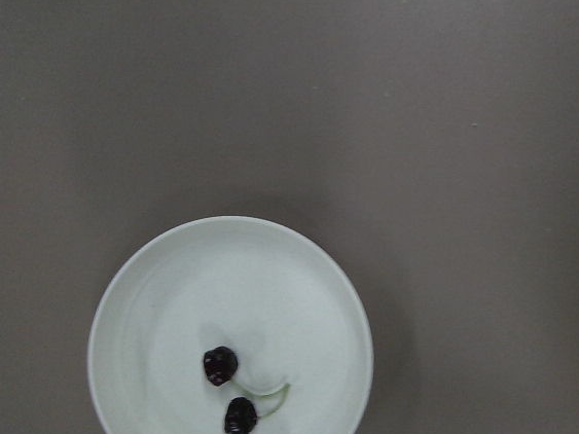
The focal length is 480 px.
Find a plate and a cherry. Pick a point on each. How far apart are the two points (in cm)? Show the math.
Plate: at (128, 295), depth ≈ 33.8 cm
Cherry: at (241, 420), depth ≈ 33.3 cm
Offset across the image ≈ 11.9 cm
Depth offset = 33.8 − 33.3 = 0.5 cm
Total distance = √(offset across the image² + depth offset²) = √(11.9² + 0.5²) = 11.9 cm
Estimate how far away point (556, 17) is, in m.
0.338
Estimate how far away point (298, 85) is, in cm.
35.1
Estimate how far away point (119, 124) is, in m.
0.359
